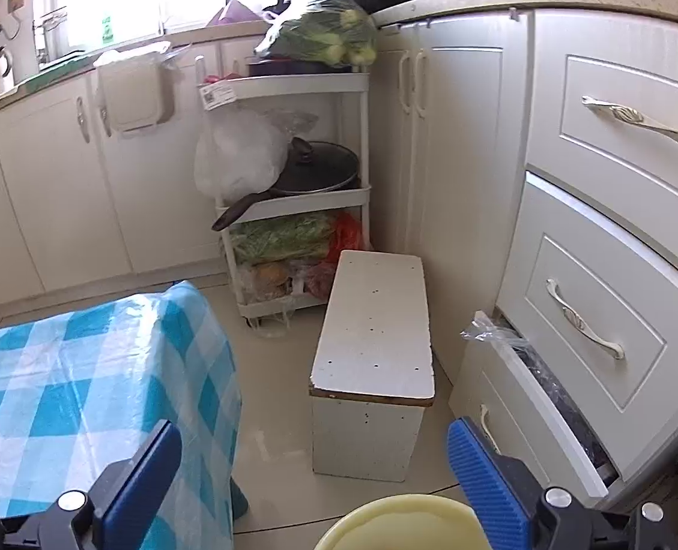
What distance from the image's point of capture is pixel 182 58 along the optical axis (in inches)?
30.78

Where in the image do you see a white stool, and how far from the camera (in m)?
(375,338), 0.548 m

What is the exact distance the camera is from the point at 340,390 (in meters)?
0.46

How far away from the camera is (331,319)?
584 millimetres

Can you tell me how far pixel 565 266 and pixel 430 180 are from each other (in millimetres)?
370

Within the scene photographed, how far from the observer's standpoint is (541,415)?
38.3 cm

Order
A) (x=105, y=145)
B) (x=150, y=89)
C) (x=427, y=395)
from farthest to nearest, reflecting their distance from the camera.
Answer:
(x=105, y=145) > (x=150, y=89) > (x=427, y=395)

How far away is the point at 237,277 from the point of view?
35.19 inches

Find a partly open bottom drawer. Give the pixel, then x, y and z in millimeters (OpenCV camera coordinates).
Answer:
(525, 398), at (244, 151, 416)

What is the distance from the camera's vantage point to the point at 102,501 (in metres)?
0.06

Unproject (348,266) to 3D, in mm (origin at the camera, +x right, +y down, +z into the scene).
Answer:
(18, -18, 720)

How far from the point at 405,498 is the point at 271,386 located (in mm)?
515

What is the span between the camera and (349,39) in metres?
0.62

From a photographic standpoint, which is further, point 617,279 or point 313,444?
point 313,444

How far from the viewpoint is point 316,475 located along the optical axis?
1.998 feet

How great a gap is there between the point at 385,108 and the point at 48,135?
3.036 ft

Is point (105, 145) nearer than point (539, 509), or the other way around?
point (539, 509)

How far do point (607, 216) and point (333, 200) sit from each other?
0.63 meters

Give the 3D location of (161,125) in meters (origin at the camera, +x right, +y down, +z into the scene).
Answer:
(-0.462, -0.419, 0.857)
